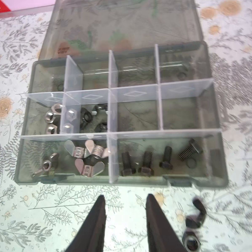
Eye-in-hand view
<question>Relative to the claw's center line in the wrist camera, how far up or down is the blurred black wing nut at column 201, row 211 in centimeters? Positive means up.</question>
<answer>-10.5</answer>
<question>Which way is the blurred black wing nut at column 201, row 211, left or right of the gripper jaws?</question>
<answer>right</answer>
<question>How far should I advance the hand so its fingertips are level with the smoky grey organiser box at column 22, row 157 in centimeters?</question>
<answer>11.8</answer>
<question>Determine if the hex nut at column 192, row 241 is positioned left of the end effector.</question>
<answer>no</answer>
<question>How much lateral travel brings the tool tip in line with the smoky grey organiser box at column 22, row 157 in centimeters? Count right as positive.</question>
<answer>-16.2</answer>
